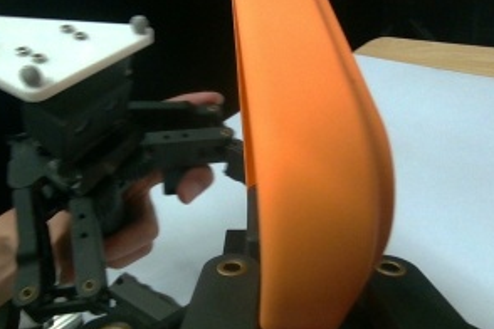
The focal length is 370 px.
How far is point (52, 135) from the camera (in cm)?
16.5
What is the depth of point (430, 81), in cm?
44.3
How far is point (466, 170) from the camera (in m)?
0.320
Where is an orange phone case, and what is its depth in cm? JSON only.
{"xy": [320, 161], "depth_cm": 4.8}
